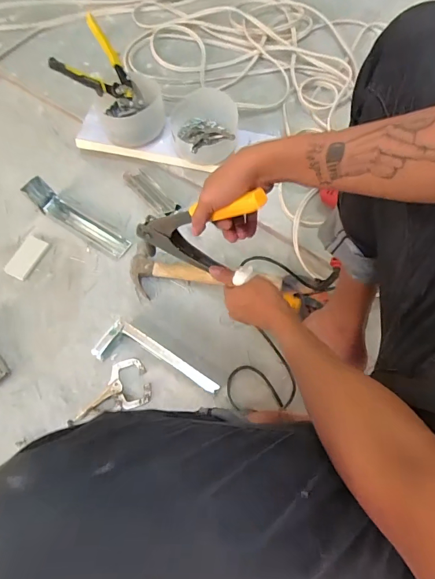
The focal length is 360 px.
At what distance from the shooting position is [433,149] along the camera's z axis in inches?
12.65

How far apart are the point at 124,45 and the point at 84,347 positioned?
787mm

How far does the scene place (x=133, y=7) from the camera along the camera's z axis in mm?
970

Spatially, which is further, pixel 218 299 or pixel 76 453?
pixel 218 299

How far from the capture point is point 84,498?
0.21 m

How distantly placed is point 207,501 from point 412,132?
0.35 m

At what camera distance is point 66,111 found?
868 millimetres

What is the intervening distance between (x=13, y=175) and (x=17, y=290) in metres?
0.28

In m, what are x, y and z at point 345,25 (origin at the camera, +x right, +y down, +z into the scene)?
(0.355, -0.733, 0.994)

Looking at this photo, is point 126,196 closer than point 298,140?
No

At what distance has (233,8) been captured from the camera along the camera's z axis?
0.97m

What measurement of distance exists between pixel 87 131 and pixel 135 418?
29.21 inches

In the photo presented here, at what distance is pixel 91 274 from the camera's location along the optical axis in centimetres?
76.3

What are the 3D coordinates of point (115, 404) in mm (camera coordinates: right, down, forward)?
(-188, 213, 665)

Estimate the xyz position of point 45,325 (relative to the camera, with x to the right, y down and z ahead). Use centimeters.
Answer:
(-34.8, 7.2, 72.9)

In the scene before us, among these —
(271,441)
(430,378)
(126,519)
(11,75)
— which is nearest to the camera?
(126,519)

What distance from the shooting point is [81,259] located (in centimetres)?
76.9

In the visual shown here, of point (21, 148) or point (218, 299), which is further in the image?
point (21, 148)

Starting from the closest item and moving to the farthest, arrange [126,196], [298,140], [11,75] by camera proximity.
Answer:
[298,140]
[126,196]
[11,75]

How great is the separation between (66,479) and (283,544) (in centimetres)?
14.4

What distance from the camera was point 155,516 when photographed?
216 millimetres

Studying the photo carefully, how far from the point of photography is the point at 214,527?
0.23 meters

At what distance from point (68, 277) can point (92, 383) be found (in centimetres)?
23.0
